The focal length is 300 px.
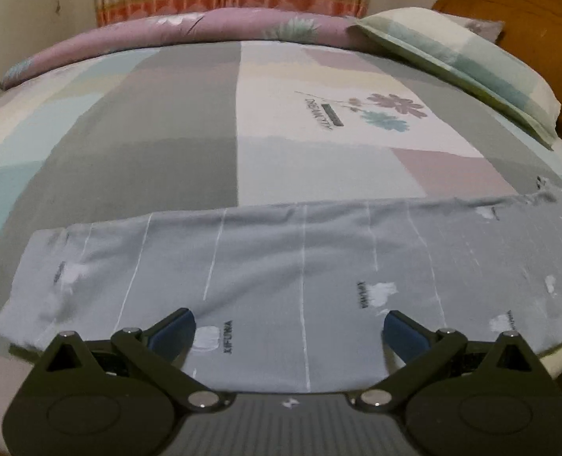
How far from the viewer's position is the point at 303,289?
167 mm

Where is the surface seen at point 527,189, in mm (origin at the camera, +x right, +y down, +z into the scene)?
(346, -60, 305)

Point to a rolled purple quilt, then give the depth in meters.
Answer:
(198,29), 0.725 meters

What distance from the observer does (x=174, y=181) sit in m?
0.236

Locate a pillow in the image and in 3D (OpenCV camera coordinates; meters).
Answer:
[463, 68], at (0.502, -0.457, 0.619)

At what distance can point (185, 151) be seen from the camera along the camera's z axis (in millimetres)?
271

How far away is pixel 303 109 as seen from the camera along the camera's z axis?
36.9cm

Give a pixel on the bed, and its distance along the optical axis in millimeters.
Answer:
(183, 135), 294 millimeters

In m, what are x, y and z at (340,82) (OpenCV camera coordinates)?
(0.108, -0.272, 0.494)

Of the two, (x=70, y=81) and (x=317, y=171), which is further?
(x=70, y=81)

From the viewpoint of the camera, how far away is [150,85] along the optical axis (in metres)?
0.427

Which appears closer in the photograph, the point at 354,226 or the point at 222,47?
the point at 354,226

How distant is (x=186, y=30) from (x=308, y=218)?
2.780ft

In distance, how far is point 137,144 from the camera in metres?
0.280

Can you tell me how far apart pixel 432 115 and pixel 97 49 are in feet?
3.207

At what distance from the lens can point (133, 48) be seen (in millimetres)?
716

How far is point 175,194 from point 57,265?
10.8cm

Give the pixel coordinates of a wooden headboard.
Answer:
[538,29]

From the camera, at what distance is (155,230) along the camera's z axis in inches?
7.40

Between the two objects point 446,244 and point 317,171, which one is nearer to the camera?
point 446,244

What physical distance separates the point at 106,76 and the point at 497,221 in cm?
72.1

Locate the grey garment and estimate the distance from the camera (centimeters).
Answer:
(293, 269), 17.6 centimeters
